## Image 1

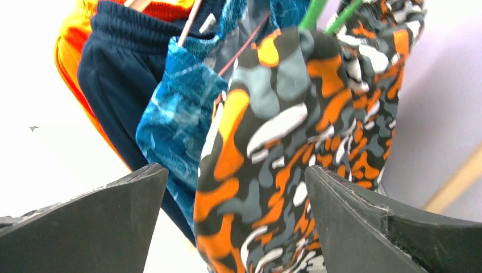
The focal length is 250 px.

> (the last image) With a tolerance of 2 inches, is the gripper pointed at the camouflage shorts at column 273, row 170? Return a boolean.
True
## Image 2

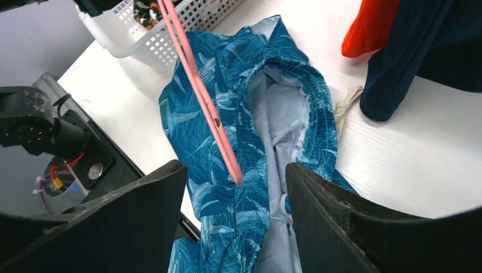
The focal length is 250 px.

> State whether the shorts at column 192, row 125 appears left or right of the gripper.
Easy: left.
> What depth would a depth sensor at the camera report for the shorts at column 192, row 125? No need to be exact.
About 15 inches.
